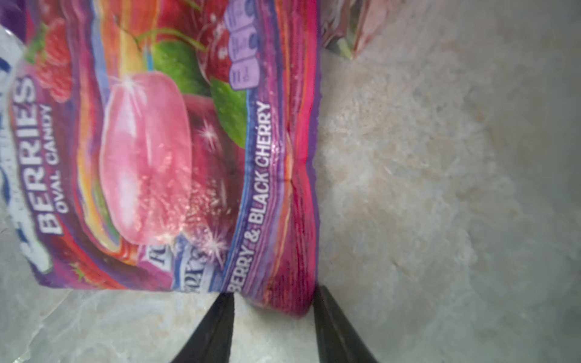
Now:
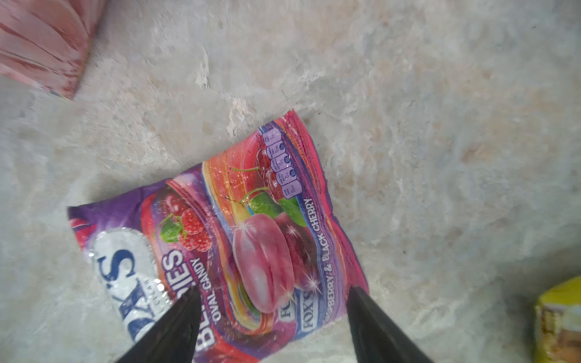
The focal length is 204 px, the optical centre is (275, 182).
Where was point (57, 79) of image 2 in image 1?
[379, 18]
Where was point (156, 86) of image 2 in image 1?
[509, 39]
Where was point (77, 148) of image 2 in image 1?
[351, 137]
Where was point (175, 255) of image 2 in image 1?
moved
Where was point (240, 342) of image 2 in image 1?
moved
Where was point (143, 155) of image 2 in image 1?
[453, 161]
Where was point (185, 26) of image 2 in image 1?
out of view
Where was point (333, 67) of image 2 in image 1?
out of view
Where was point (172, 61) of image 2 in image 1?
out of view
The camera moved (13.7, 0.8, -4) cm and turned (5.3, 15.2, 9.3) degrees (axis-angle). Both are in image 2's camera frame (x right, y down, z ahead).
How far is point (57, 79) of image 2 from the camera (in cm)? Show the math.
Match in image 1: (379, 18)
Lens distortion: small, but non-square pixels can throw off triangulation
Estimated depth: about 12.1 cm
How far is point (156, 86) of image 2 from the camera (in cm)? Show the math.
Match in image 1: (509, 39)
Lens distortion: small, but non-square pixels can throw off triangulation
Estimated depth: about 14.0 cm
